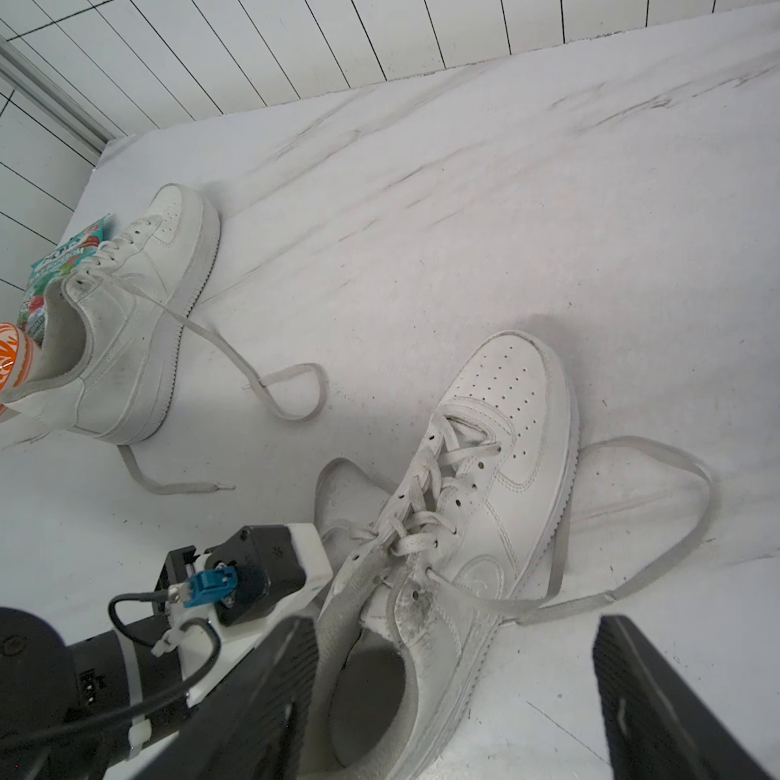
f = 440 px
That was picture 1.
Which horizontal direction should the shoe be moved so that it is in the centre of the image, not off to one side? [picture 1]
right

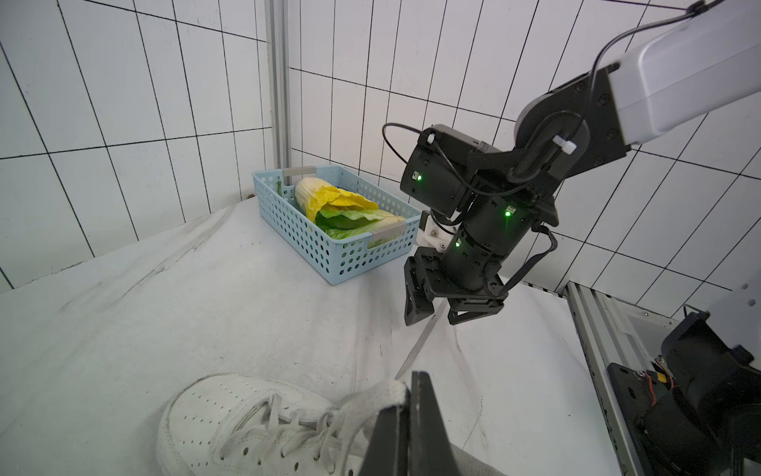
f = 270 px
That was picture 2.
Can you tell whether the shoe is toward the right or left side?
left

